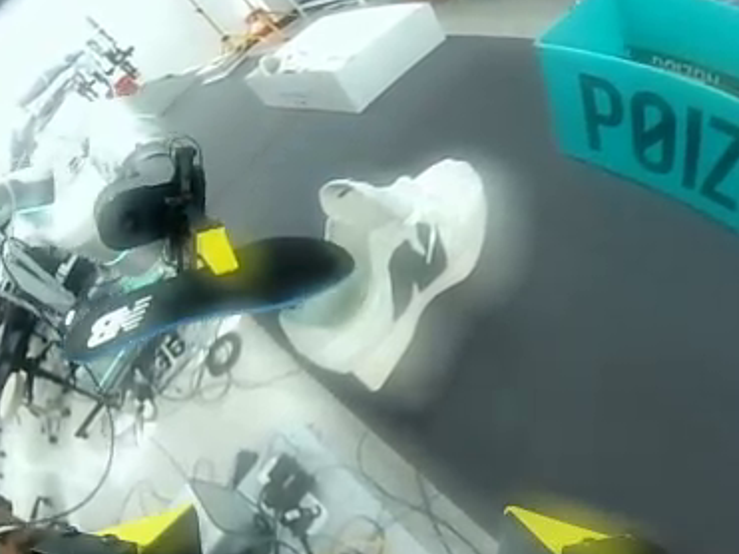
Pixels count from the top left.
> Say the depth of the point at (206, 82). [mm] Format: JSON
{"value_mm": 1562}
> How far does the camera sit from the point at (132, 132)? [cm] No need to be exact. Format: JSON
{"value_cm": 41}
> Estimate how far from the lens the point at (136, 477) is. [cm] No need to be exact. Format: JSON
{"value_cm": 158}
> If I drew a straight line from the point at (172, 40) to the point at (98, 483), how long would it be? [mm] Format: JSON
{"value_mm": 4427}
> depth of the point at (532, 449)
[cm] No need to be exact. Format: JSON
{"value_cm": 32}
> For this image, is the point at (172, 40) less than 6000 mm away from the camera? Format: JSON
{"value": true}
